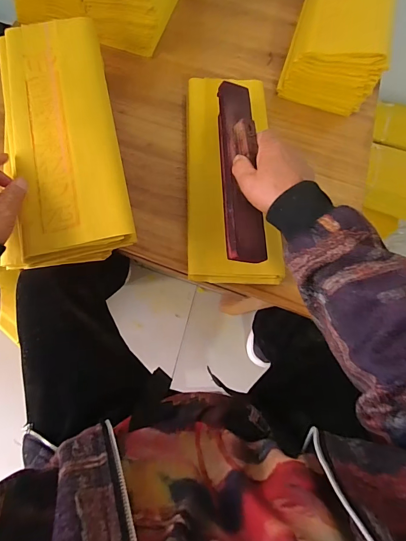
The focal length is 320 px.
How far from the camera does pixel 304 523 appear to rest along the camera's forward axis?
243mm

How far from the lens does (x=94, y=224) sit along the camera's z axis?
1.083 feet

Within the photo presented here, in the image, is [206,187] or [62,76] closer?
[62,76]

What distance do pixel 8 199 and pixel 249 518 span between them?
0.318 m

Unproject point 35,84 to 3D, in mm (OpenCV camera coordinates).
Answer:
(-212, -237, 342)

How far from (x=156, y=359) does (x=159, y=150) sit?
564 mm

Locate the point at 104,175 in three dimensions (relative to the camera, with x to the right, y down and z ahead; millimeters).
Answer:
(-114, -111, 341)

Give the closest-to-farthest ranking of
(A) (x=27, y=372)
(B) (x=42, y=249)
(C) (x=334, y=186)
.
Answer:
(B) (x=42, y=249) → (A) (x=27, y=372) → (C) (x=334, y=186)

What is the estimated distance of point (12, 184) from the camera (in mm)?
298

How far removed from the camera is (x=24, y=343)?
44.7 centimetres

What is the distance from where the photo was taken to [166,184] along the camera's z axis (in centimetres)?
46.9

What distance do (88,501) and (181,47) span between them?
0.632 m

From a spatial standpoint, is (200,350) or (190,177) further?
(200,350)

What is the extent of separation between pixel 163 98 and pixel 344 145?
0.311 m

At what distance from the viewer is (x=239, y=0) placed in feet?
1.892

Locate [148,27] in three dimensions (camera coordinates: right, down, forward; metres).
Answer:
(-0.088, -0.398, 0.454)

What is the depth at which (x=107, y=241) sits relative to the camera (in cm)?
33.6

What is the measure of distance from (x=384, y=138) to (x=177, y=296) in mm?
653

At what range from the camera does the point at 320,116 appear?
56.5cm

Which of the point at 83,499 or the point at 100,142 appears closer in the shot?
the point at 83,499

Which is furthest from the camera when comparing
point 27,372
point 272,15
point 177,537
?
point 272,15

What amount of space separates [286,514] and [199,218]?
1.016 ft

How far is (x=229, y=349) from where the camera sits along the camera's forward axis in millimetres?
906
